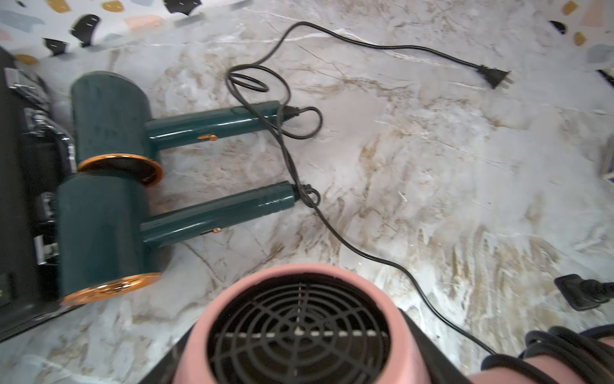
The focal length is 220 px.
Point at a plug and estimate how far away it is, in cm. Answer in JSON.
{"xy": [493, 75], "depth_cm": 36.6}
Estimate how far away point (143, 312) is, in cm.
23.8
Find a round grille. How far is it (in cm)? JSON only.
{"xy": [301, 330], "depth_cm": 7.0}
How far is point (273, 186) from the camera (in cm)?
25.8
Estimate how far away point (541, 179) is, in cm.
33.4
